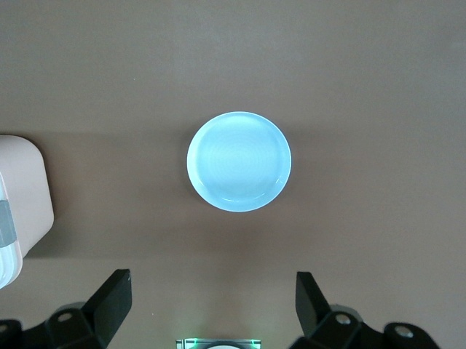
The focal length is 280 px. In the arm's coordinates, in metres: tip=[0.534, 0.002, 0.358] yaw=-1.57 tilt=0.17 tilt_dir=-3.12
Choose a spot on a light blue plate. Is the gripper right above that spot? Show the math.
Light blue plate: pixel (238, 153)
Where the gripper would land: (225, 152)
Offset right in the image ≈ 0.022 m
Offset up in the image ≈ -0.002 m
Image right, in the arm's axes = (cos(yaw), sin(yaw)) = (cos(-1.57), sin(-1.57)) = (0.001, -1.000)
Image up, in the arm's axes = (-sin(yaw), cos(yaw)) = (1.000, 0.001)
Move = offset right × image right + offset up × image up = 0.022 × (0.001, -1.000) + (-0.002) × (1.000, 0.001) = (-0.002, -0.022) m
Goal = tip + move = (0.534, 0.002) + (-0.002, -0.022) = (0.532, -0.020) m
Distance to move = √((-0.002)² + (-0.022)²) = 0.022 m
Lined up (within 0.02 m)? 0.022 ≥ 0.02, so no
